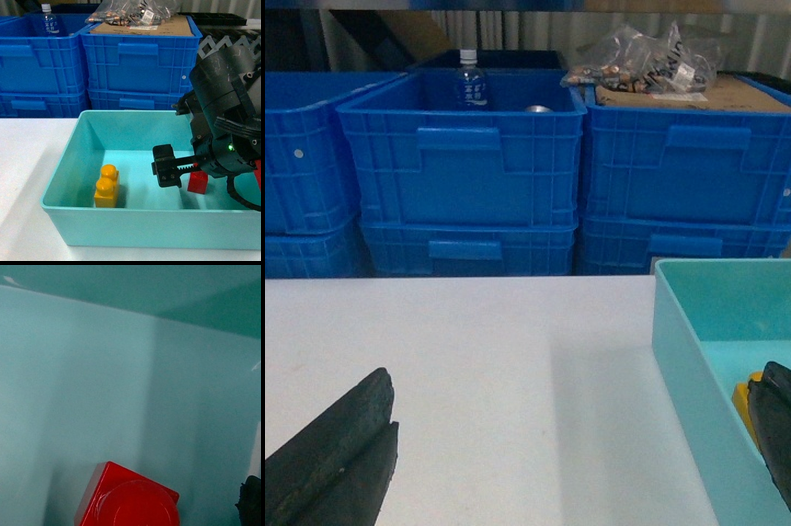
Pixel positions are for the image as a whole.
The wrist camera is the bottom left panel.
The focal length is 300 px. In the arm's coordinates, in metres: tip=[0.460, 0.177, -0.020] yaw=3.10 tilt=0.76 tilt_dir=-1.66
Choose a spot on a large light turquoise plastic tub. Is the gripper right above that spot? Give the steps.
Large light turquoise plastic tub: pixel (33, 385)
Going straight down, the gripper lands at: (114, 487)
Offset right in the picture ≈ -0.036 m
Offset up in the picture ≈ 0.050 m
Picture right, in the arm's axes = (cos(yaw), sin(yaw)) = (cos(3.10), sin(3.10)) = (-0.999, 0.042)
Picture up, in the arm's axes = (-sin(yaw), cos(yaw)) = (-0.042, -0.999)
Move = offset right × picture right + offset up × picture up = -0.036 × (-0.999, 0.042) + 0.050 × (-0.042, -0.999) = (0.034, -0.051) m
Target = tip + move = (0.460, 0.177) + (0.034, -0.051) = (0.494, 0.126) m
Distance to move = √(0.034² + (-0.051)²) = 0.061 m
Lined up (within 0.02 m)? 0.061 ≥ 0.02, so no
